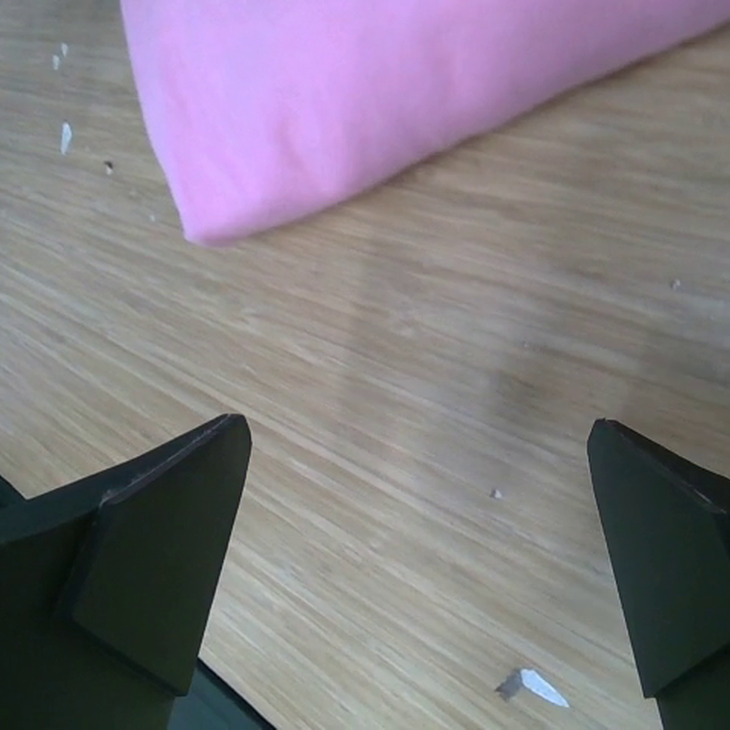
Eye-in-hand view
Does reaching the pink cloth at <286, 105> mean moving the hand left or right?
left
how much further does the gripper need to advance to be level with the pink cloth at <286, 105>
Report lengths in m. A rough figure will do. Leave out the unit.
0.08
